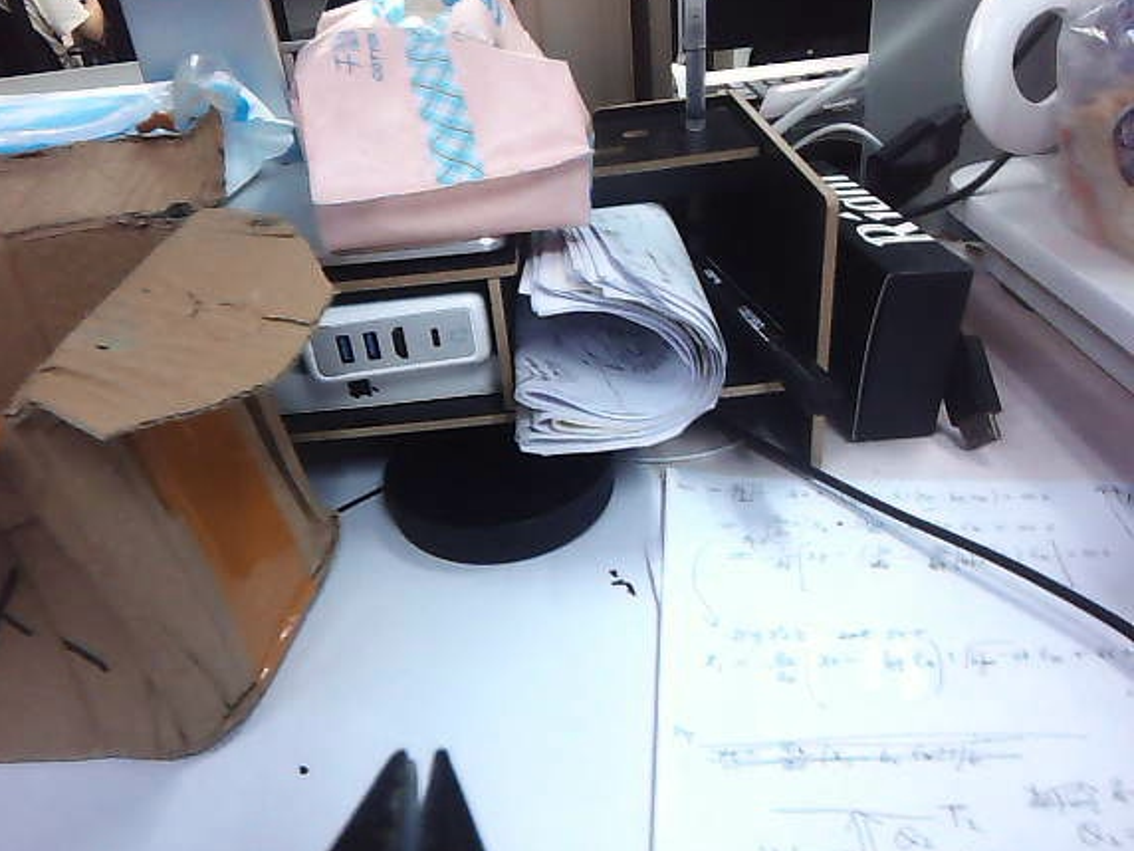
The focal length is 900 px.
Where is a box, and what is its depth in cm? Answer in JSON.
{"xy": [100, 542], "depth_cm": 23.7}
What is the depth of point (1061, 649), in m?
0.295
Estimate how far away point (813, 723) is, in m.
0.281
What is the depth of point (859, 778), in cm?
26.2
